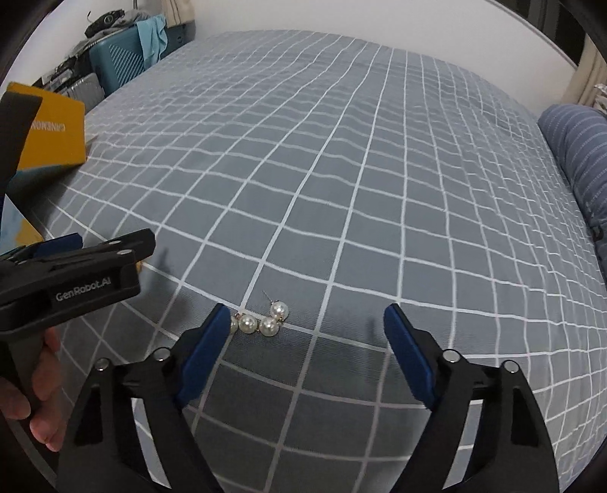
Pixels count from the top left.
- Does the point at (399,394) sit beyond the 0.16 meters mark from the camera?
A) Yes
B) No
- B
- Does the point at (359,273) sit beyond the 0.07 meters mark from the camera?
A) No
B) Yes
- B
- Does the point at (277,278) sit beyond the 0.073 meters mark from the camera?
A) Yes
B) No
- A
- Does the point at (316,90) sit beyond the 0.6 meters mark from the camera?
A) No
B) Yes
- A
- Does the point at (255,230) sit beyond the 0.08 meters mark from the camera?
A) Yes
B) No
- A
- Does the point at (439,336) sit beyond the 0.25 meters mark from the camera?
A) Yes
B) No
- B
